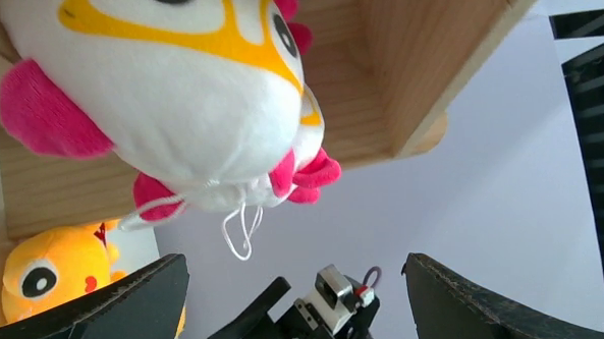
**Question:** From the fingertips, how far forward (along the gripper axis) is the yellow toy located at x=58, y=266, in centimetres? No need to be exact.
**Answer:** 11 centimetres

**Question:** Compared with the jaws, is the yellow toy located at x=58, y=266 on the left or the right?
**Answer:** Left

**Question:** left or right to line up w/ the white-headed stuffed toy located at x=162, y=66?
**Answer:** Left

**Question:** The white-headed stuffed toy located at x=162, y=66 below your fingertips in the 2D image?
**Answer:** No

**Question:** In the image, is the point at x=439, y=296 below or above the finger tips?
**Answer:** Below

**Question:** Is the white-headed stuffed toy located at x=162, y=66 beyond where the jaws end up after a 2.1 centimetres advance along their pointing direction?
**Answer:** Yes

